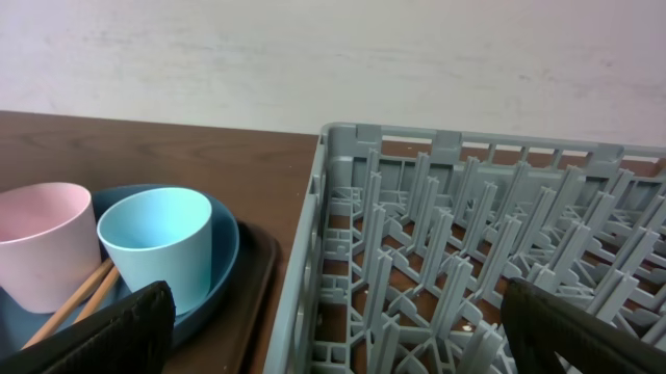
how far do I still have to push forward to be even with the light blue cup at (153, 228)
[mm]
around 166 millimetres
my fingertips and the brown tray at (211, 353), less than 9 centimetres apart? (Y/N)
N
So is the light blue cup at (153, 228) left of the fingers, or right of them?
left
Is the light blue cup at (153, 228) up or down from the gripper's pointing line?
down
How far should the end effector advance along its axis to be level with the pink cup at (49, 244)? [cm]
around 11.6 centimetres
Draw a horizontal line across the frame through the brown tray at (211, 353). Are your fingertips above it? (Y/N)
Y
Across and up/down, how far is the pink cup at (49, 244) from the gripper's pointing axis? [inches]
left by 7.5 inches, then down by 2.4 inches
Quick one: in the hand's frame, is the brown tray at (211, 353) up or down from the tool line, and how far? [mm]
down by 144 millimetres
